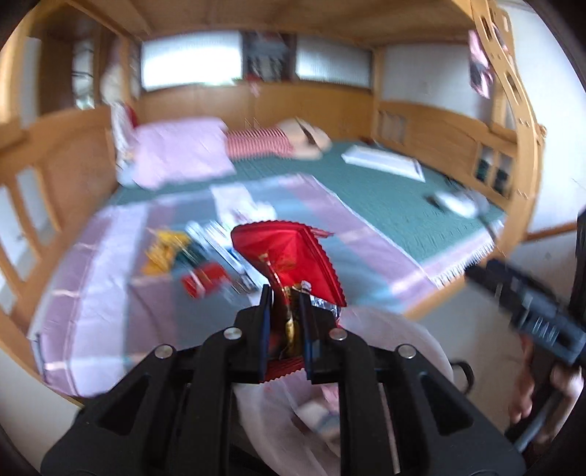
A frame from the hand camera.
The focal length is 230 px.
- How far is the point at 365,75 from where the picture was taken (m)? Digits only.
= 1.52
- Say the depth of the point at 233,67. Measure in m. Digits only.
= 1.25
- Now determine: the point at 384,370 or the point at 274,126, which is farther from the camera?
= point at 274,126
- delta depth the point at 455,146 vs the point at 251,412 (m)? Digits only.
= 0.82
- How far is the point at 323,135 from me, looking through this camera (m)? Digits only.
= 1.37
